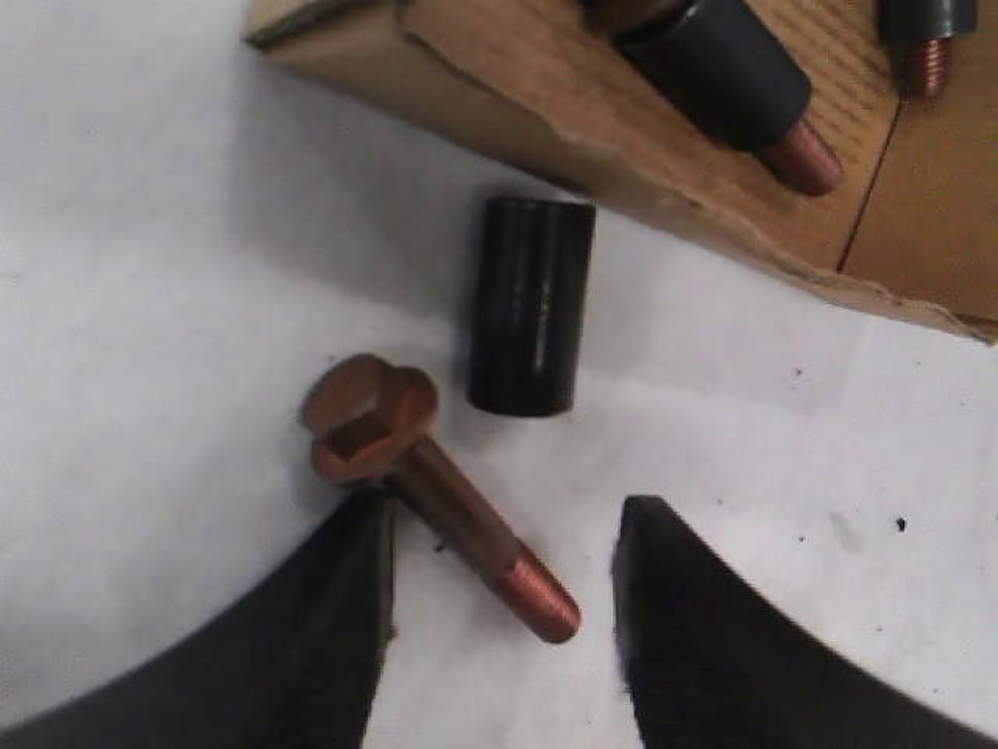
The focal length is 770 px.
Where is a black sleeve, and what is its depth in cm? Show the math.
Location: (530, 305)
Endpoints: (516, 415), (541, 200)
Size in the image = sqrt((541 - 516)**2 + (415 - 200)**2) = 216 px
Actual size ~ 3.3 cm
Depth = focal length * actual size / size in the image = 770 * 3.3 / 216 = 11.8 cm
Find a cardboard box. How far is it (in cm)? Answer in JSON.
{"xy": [515, 110], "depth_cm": 8.3}
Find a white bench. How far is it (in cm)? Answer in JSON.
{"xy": [189, 312], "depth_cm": 10.2}
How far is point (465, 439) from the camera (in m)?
0.131
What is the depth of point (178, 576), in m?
0.108
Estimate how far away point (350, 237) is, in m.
0.112
